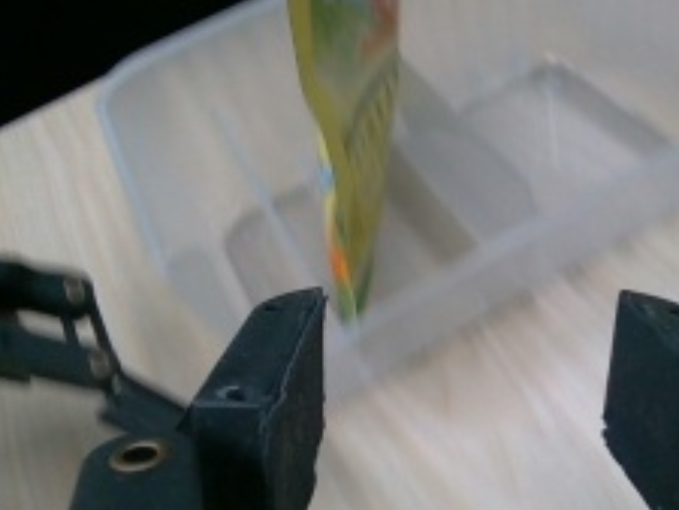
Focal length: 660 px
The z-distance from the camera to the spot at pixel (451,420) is 24.1 centimetres.
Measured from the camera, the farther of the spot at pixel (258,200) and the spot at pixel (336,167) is the spot at pixel (258,200).
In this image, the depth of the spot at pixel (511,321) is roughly 26.2 centimetres.
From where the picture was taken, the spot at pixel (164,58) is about 28.2 centimetres away.
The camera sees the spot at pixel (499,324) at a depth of 26.2 centimetres.
